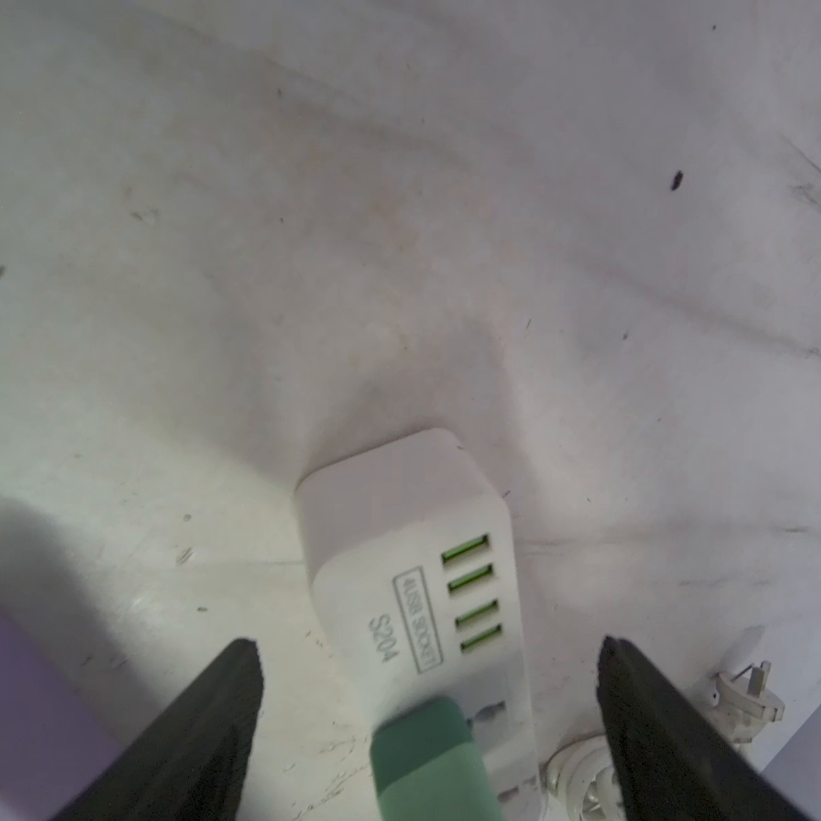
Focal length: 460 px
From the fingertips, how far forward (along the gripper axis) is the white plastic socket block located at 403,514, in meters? 0.022 m.
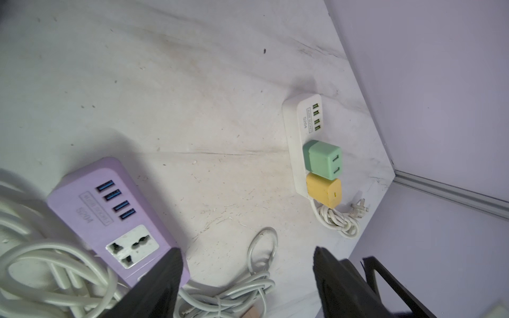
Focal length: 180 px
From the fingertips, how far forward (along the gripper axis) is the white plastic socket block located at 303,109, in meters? 0.193 m.
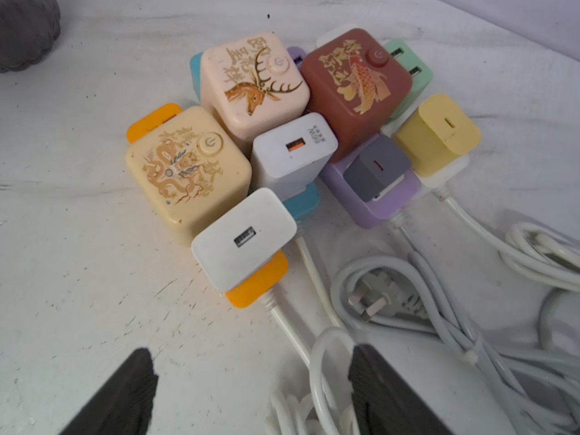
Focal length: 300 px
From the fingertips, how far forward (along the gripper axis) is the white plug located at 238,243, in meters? 0.072 m.
